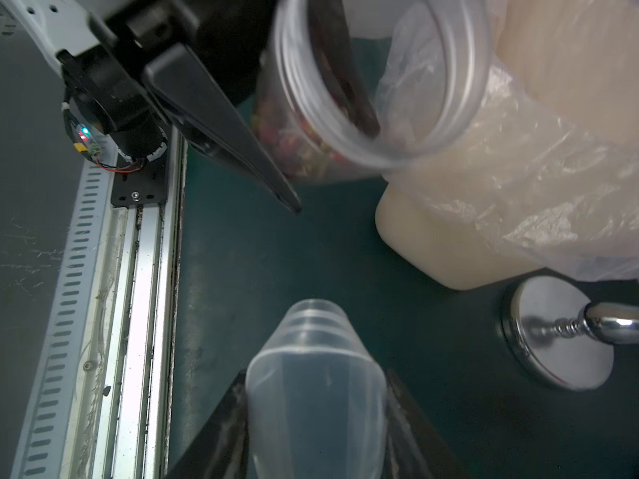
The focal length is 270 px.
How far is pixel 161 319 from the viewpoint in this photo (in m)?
0.334

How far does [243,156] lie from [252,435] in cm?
10.0

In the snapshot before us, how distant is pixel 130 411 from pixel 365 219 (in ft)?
1.254

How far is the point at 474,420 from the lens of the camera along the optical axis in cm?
35.2

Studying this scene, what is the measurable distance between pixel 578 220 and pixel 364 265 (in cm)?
25.3

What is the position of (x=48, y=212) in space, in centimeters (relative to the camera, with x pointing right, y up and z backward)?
(-37.9, 3.5, -36.2)

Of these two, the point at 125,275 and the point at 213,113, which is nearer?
the point at 213,113

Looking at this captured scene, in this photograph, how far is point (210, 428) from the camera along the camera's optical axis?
70mm

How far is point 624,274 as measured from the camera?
0.648ft

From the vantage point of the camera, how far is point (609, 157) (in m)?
0.167

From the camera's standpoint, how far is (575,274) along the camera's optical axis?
0.684 ft

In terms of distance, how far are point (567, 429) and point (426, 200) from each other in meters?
0.375

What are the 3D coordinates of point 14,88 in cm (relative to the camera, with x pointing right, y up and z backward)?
(-51.7, 23.7, -43.1)

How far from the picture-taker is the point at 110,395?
0.974 ft

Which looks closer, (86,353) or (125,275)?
(86,353)

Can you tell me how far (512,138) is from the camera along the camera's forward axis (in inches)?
7.11

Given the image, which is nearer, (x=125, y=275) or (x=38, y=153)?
(x=125, y=275)

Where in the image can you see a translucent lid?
(317,393)
